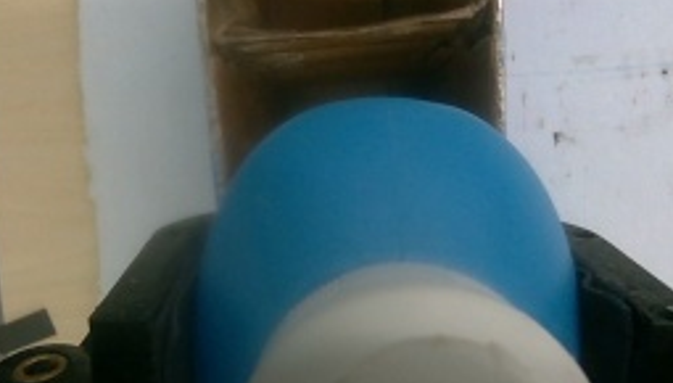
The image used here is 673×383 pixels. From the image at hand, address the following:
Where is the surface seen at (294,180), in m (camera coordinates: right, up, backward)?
(-0.006, 0.002, -0.086)

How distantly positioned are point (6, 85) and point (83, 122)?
0.202ft

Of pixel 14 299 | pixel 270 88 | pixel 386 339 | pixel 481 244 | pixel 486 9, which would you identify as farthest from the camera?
pixel 14 299

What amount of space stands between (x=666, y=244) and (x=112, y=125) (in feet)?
1.21

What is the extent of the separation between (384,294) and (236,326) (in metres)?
0.03

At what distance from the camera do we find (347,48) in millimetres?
249

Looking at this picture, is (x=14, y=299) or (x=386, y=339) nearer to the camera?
(x=386, y=339)

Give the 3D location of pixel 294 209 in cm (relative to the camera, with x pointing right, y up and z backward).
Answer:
(-0.6, -0.3, -8.3)

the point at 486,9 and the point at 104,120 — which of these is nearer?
the point at 486,9

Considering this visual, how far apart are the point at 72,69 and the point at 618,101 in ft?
1.17

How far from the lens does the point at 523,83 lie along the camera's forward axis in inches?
14.46

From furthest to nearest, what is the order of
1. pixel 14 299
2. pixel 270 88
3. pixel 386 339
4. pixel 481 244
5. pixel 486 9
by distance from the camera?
1. pixel 14 299
2. pixel 270 88
3. pixel 486 9
4. pixel 481 244
5. pixel 386 339

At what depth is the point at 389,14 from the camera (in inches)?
14.11

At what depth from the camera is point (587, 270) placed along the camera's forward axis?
0.306ft

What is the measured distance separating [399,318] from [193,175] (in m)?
0.33

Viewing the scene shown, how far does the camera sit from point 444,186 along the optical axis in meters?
0.09

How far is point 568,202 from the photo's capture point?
0.37 metres

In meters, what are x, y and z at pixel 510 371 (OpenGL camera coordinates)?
(0.018, -0.018, -0.058)

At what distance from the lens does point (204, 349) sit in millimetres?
85

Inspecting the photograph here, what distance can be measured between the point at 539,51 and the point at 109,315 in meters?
0.35

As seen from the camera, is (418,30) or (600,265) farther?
(418,30)

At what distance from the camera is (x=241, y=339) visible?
7.9 cm

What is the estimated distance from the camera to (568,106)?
0.37m
